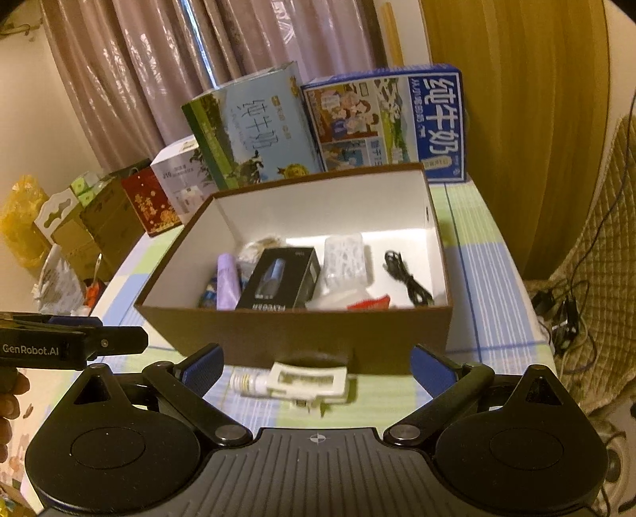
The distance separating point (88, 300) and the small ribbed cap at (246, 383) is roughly one hundred nine centimetres.
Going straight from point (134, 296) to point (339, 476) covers sixty-one centimetres.
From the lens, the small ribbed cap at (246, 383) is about thirty-one centimetres away.
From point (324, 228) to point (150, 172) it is forty-two centimetres.
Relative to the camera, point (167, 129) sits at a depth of one hundred thirty-four centimetres.
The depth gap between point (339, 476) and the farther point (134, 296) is forty-eight centimetres.
